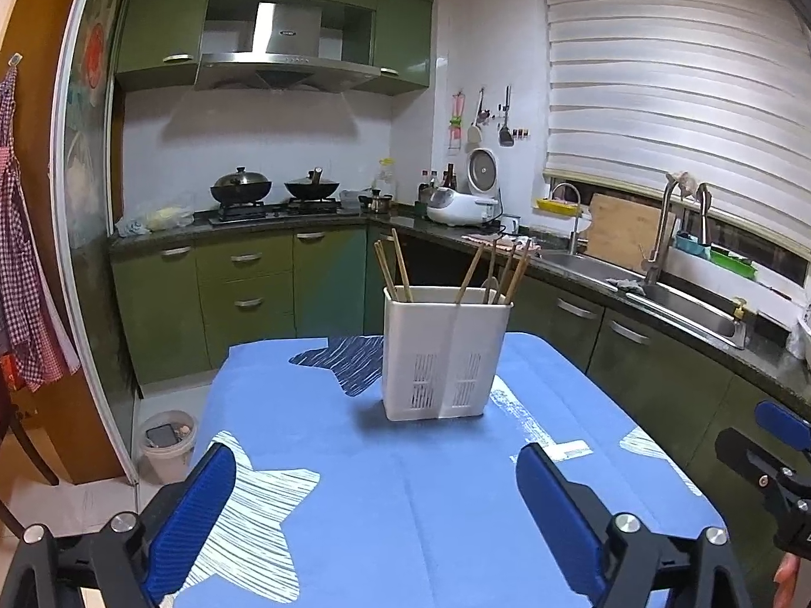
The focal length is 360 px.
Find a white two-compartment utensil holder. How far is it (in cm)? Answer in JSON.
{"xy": [441, 348], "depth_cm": 40.4}
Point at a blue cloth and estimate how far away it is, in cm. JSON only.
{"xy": [399, 584], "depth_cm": 25.0}
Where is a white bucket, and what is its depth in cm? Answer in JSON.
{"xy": [170, 462], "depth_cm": 106.6}
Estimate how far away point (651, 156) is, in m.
0.980
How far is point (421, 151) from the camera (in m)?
1.954
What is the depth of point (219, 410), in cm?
45.0
